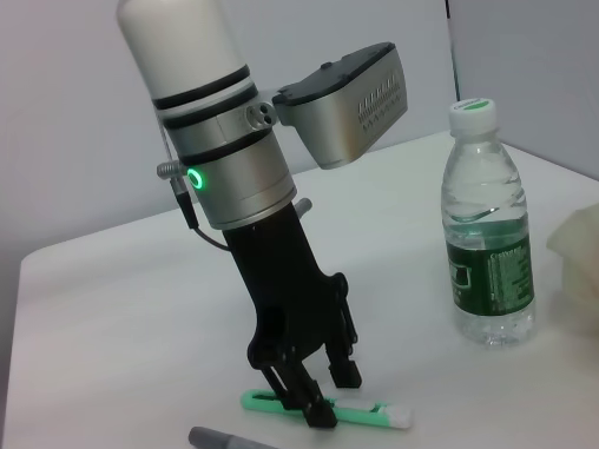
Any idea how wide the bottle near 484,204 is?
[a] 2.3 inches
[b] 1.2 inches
[a]
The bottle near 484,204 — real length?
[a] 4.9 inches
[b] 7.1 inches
[b]
